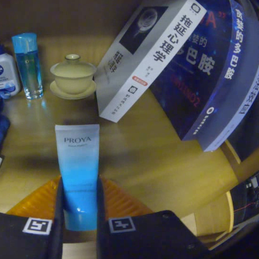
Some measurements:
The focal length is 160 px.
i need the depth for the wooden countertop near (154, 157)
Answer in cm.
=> Around 21.2 centimetres.
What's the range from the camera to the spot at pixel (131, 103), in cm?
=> Around 22.1 centimetres.
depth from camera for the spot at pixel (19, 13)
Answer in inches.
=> Around 6.1 inches.
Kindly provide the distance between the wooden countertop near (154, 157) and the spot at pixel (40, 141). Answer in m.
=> Around 0.159 metres.
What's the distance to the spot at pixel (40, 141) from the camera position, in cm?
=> Around 18.6 centimetres.
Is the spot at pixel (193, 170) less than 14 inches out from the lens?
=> Yes.
